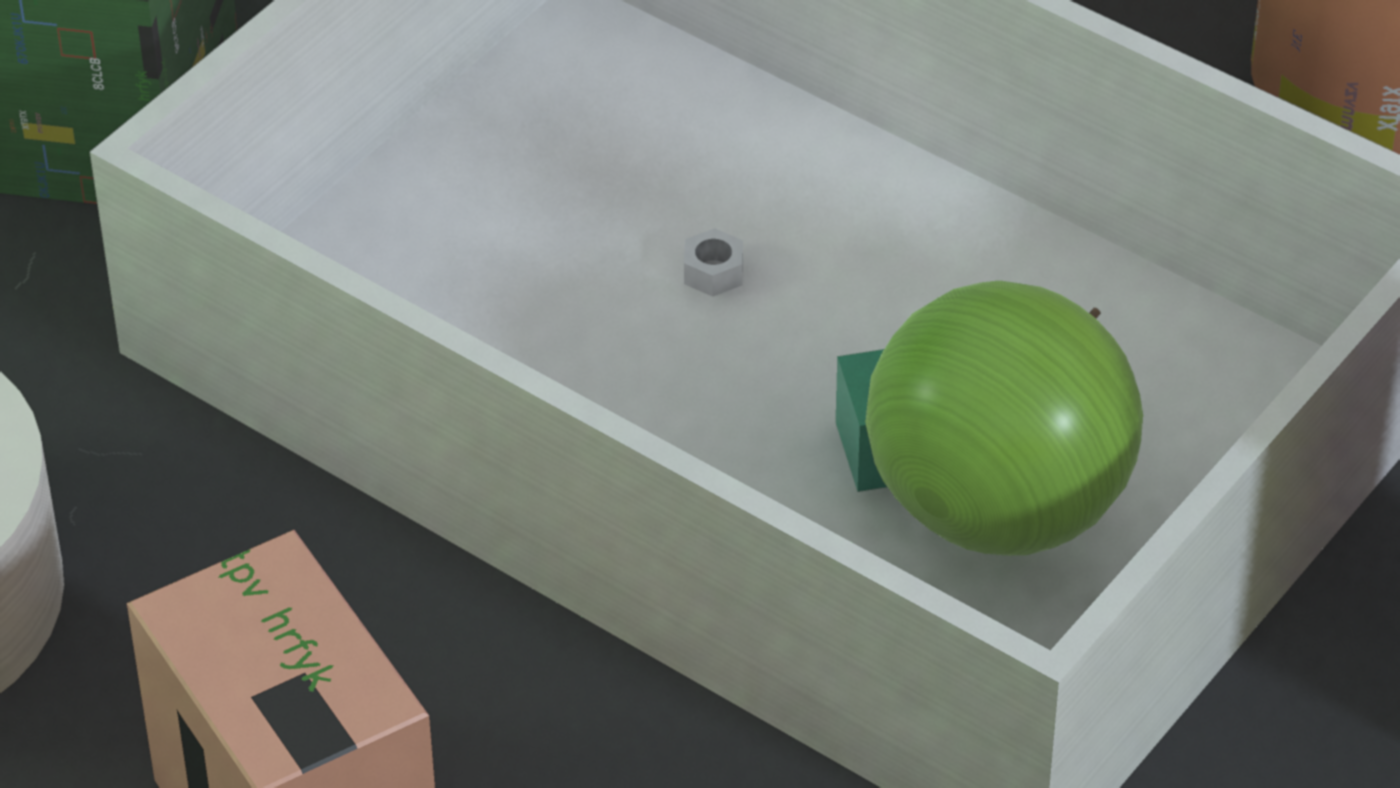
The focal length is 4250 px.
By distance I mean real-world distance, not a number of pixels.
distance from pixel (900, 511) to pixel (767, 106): 15.9 cm
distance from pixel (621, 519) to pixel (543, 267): 14.1 cm
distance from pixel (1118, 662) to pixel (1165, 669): 3.6 cm
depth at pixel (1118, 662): 100.8 cm
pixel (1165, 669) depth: 104.1 cm
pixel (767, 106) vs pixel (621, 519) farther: pixel (767, 106)
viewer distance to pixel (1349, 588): 109.7 cm
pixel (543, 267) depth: 117.5 cm
